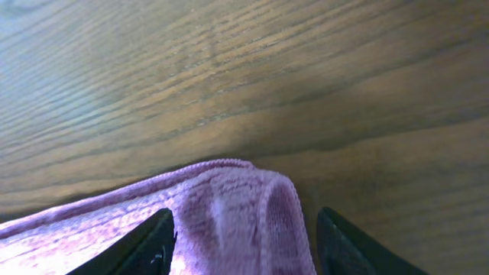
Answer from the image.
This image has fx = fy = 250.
Distance from the claw tips to the purple cloth @ [231, 201] is estimated at 0.4 inches.
